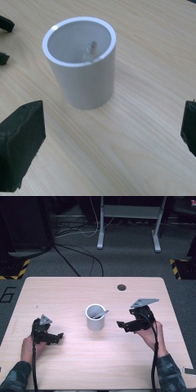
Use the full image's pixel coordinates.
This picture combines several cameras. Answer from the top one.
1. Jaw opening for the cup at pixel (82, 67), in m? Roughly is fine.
0.08 m
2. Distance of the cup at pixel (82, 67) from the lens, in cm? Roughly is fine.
18 cm
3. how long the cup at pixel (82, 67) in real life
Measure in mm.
124 mm
